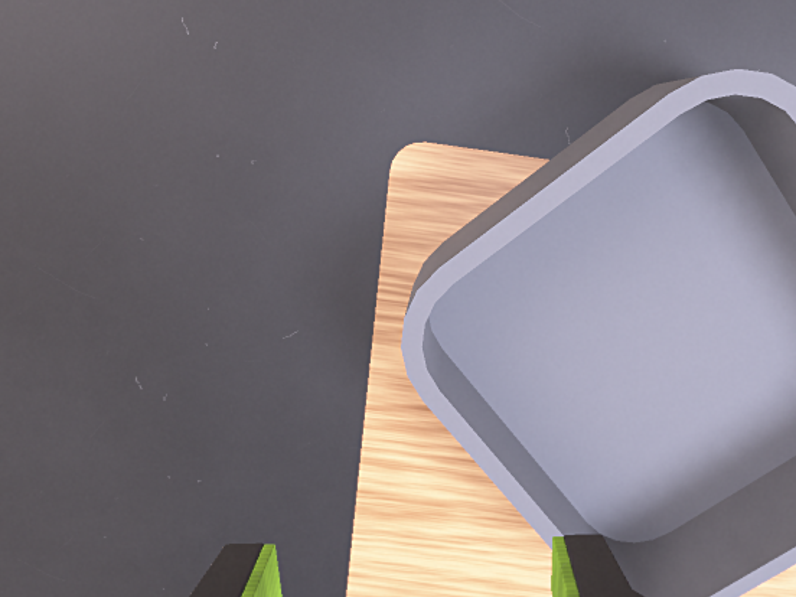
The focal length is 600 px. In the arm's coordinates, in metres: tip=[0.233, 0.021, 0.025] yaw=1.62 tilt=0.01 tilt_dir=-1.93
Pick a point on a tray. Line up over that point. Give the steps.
Tray: at (682, 341)
Going straight down, the gripper lands at: (432, 385)
Gap right in the image ≈ 0.112 m
Gap up in the image ≈ -0.002 m
Image right, in the arm's axes = (cos(yaw), sin(yaw)) = (cos(1.62), sin(1.62)) = (-0.049, 0.999)
Image up, in the arm's axes = (-sin(yaw), cos(yaw)) = (-0.999, -0.049)
Move = gap right × image right + gap up × image up = 0.112 × (-0.049, 0.999) + (-0.002) × (-0.999, -0.049) = (-0.003, 0.112) m
Target = tip + move = (0.233, 0.021) + (-0.003, 0.112) = (0.230, 0.133) m
Length of the move = √((-0.003)² + 0.112²) = 0.112 m
Lined up already (within 0.02 m)? 0.112 ≥ 0.02, so no
